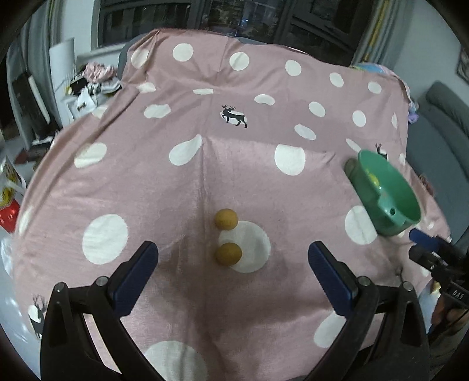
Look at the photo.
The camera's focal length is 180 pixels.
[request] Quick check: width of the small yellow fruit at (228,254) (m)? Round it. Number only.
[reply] 0.03
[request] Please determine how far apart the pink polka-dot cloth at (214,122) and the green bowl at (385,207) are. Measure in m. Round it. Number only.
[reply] 0.37
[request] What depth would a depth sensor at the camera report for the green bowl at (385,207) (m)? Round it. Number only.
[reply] 0.22
